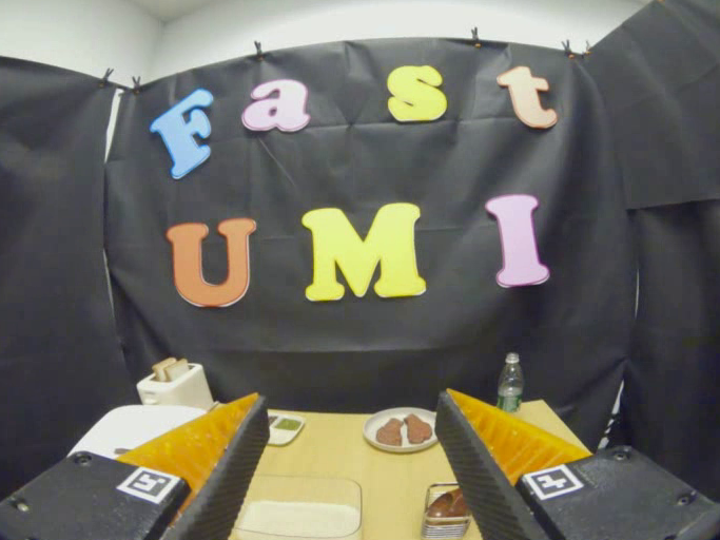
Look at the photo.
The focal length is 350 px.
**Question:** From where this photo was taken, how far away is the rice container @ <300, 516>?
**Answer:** Maybe 443 millimetres.

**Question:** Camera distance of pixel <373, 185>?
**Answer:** Around 1030 millimetres.

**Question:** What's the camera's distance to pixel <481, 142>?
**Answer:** Roughly 1003 millimetres from the viewpoint.

